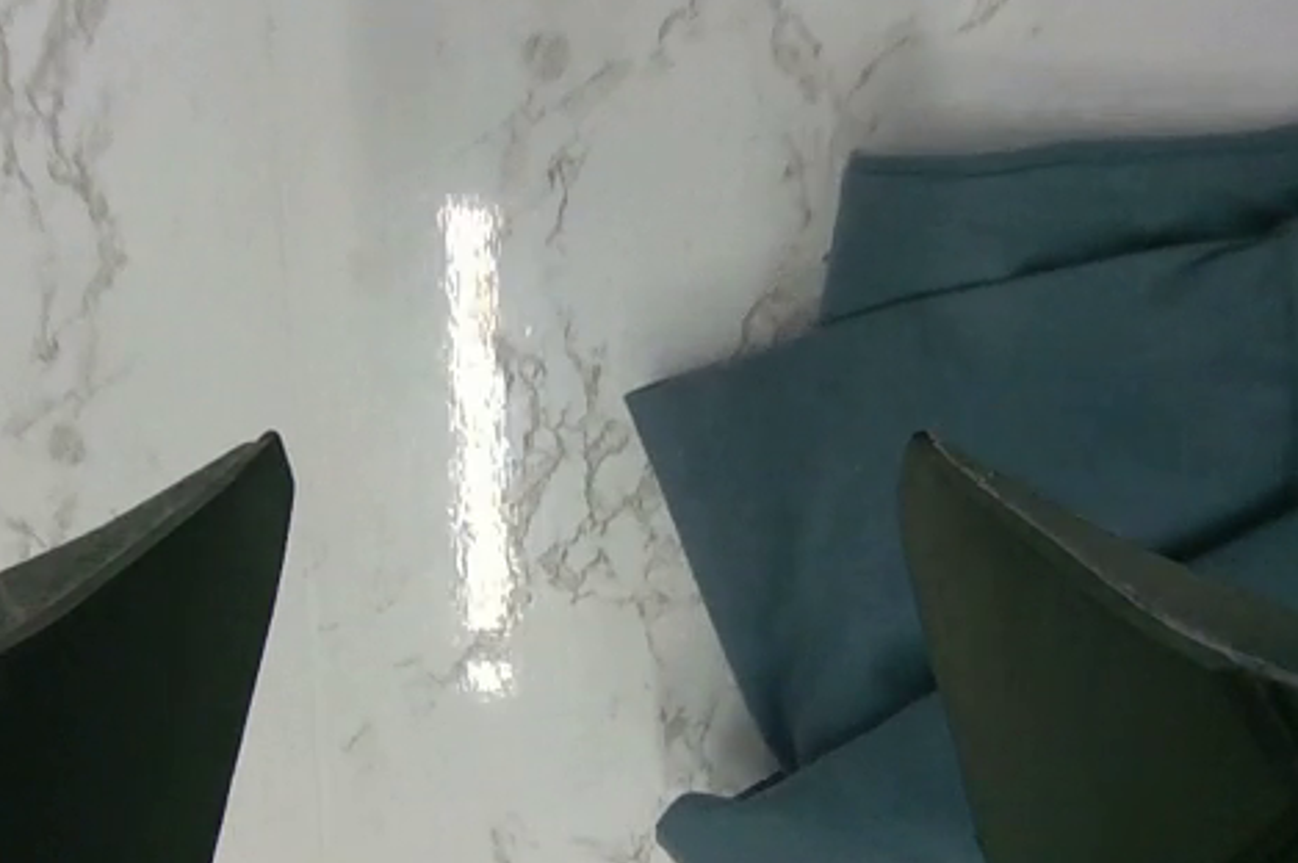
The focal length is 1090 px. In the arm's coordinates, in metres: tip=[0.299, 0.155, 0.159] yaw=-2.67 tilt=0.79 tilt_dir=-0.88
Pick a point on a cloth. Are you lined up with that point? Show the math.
Cloth: at (1224, 341)
Where the gripper would land if it went straight down: (714, 341)
Error right in the picture ≈ 0.121 m
Error up in the picture ≈ 0.004 m
Picture right, in the arm's axes = (cos(yaw), sin(yaw)) = (cos(-2.67), sin(-2.67)) = (-0.891, -0.454)
Picture up, in the arm's axes = (-sin(yaw), cos(yaw)) = (0.454, -0.891)
Move = error right × picture right + error up × picture up = 0.121 × (-0.891, -0.454) + 0.004 × (0.454, -0.891) = (-0.106, -0.058) m
Target = tip + move = (0.299, 0.155) + (-0.106, -0.058) = (0.193, 0.097) m
Length of the move = √((-0.106)² + (-0.058)²) = 0.121 m
Lined up (within 0.02 m)? 0.121 ≥ 0.02, so no
